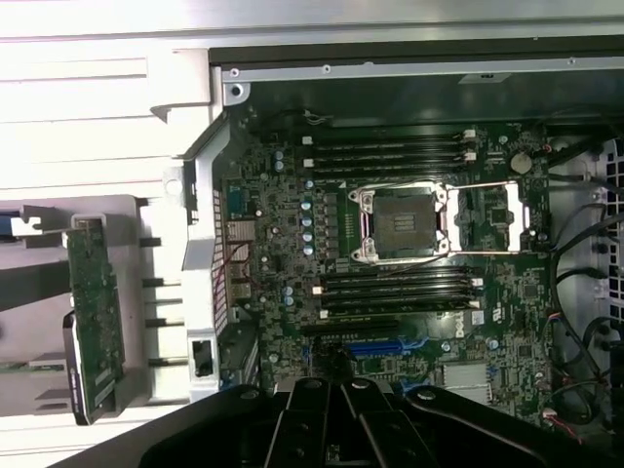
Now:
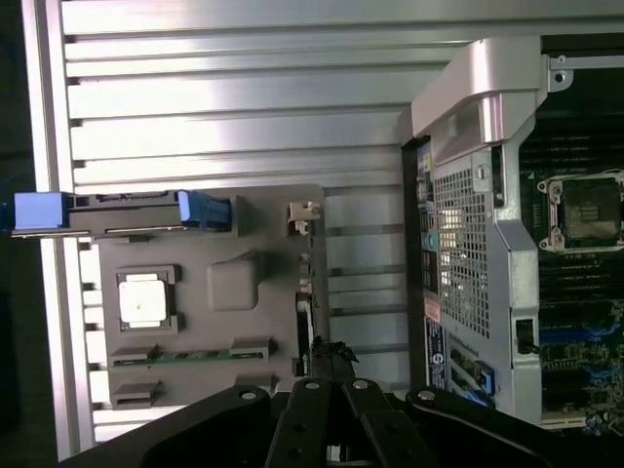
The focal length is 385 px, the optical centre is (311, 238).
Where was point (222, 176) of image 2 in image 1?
[36, 187]
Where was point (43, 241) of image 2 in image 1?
out of view
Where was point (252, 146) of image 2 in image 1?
[65, 156]
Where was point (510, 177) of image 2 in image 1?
[204, 194]
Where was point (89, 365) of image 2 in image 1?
out of view
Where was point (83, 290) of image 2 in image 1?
out of view
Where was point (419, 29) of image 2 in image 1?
[233, 36]
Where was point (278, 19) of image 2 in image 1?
[89, 26]
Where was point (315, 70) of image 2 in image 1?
[128, 79]
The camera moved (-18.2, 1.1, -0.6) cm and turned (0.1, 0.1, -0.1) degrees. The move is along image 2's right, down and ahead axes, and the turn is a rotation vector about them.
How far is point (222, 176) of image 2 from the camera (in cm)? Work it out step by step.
Same point in image 1: (36, 187)
Lens distortion: small
Without the rotation = (36, 187) rotated by (-0.1, -0.1, 0.1) degrees = (35, 187)
Parallax in x = 35 - 222 = -187 px
Pixels from centre = 35 - 311 = -276 px
Depth = (focal length · move right - pixels from centre · move ahead) / parallax = (385 · (-18.2) - (-276) · (-0.6)) / (-187) = (-7007 - 165.6) / (-187) = -7172.6 / (-187) = 38.4 cm
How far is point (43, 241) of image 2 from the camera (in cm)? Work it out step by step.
Same point in image 1: out of view, so can't triangulate
Depth by eye ≈ 37.0 cm
